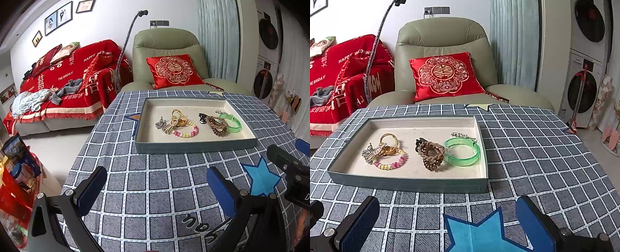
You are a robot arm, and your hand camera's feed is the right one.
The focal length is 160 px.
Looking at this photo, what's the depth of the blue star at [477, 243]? 6.6 inches
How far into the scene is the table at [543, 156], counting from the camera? 12.9 inches
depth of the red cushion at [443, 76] 37.4 inches
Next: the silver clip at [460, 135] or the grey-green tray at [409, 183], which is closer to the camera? The grey-green tray
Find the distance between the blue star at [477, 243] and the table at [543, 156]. 9.5 inches
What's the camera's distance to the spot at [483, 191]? 9.4 inches
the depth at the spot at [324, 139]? 35.0 inches
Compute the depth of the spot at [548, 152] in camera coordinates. 13.5 inches
